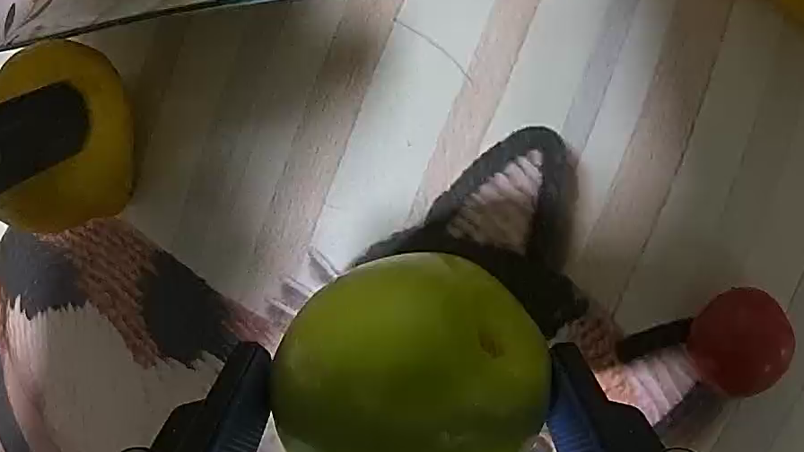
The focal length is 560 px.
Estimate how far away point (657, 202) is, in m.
0.125
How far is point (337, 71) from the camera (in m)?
0.145
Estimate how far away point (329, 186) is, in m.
0.147
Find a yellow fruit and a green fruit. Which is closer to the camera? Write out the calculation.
Yellow fruit: pixel (86, 186), depth ≈ 13.5 cm
Green fruit: pixel (410, 372), depth ≈ 8.9 cm
Comparison: 8.9 < 13.5
Closer: green fruit
